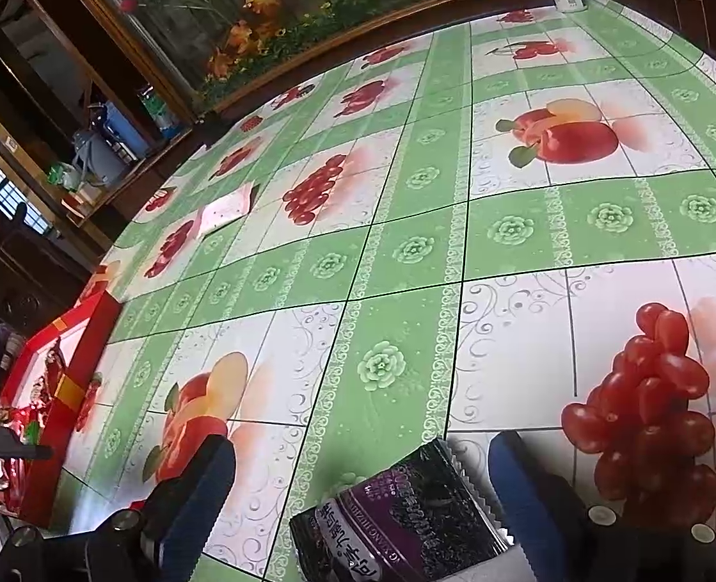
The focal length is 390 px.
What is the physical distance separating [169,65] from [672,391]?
5.862 ft

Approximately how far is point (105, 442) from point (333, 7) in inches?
54.76

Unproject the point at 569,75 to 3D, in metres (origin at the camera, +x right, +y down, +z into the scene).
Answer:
(0.172, -0.183, 0.255)

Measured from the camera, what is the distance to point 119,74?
1.342 metres

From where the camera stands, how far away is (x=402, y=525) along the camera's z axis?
100 millimetres

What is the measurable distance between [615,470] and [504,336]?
6.5 cm

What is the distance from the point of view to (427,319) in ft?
0.541

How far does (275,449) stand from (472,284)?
0.365 ft

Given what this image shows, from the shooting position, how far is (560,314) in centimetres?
13.5

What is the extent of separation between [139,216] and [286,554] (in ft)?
2.091

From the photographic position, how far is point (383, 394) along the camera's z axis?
15.1cm

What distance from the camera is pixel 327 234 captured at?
0.820 ft

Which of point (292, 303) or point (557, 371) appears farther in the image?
point (292, 303)

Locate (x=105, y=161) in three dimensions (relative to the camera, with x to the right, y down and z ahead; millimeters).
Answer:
(-1205, -657, 1548)

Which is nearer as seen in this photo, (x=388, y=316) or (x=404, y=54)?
(x=388, y=316)

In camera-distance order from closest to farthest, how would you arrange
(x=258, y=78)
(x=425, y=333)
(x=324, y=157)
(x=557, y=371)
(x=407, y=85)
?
(x=557, y=371) → (x=425, y=333) → (x=324, y=157) → (x=407, y=85) → (x=258, y=78)

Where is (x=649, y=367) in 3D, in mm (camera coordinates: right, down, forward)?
(97, 23, 103)

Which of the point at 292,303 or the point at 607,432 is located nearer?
the point at 607,432

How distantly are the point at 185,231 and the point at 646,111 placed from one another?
45.1cm

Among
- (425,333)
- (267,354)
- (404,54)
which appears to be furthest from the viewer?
(404,54)

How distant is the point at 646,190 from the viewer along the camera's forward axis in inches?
5.86

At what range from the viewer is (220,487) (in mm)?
93

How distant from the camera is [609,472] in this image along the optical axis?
9.1 cm
